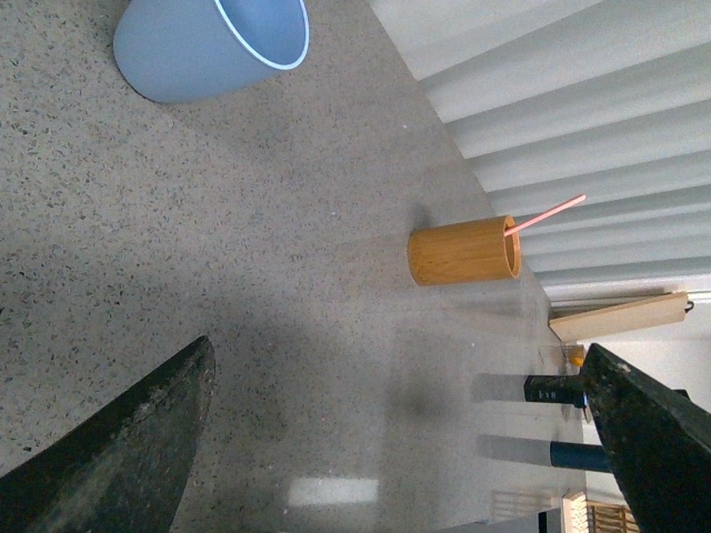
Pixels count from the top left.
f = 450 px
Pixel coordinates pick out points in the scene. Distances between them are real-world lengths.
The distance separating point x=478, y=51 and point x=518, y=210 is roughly 42.5 centimeters.
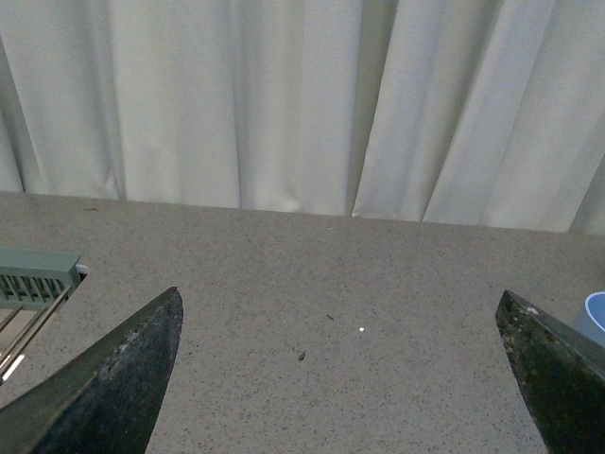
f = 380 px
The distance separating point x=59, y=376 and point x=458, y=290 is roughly 52.9 centimeters.
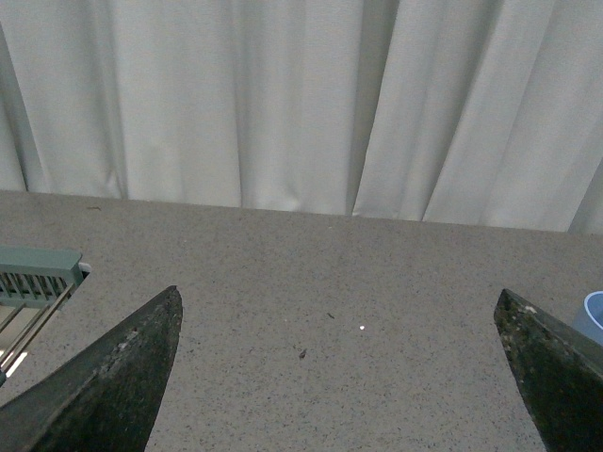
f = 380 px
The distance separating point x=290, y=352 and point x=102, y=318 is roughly 22.9 centimeters.
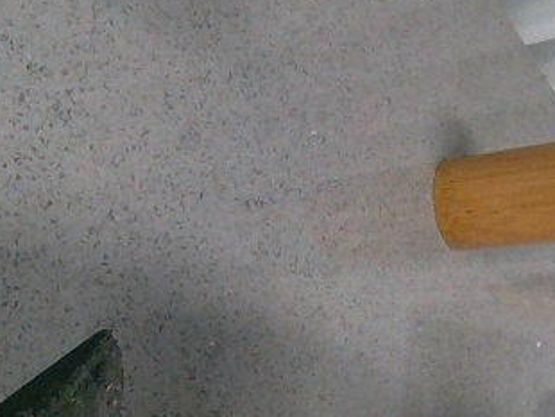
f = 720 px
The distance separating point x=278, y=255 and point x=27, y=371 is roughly 16.7 centimeters.
